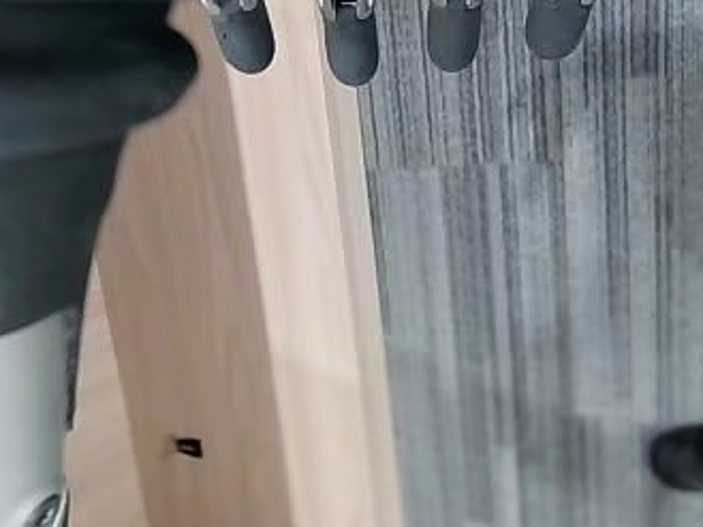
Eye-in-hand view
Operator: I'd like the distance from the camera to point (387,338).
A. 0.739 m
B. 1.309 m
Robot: A.
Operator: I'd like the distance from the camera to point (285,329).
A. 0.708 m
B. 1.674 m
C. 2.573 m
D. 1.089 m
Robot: A.
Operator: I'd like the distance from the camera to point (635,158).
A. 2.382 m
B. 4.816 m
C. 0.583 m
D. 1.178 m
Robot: C.
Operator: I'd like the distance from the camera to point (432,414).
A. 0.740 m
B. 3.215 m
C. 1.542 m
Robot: A.
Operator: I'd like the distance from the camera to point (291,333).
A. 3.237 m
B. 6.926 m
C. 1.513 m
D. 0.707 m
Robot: D.
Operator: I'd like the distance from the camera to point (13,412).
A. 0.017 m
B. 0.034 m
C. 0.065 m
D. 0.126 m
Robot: C.
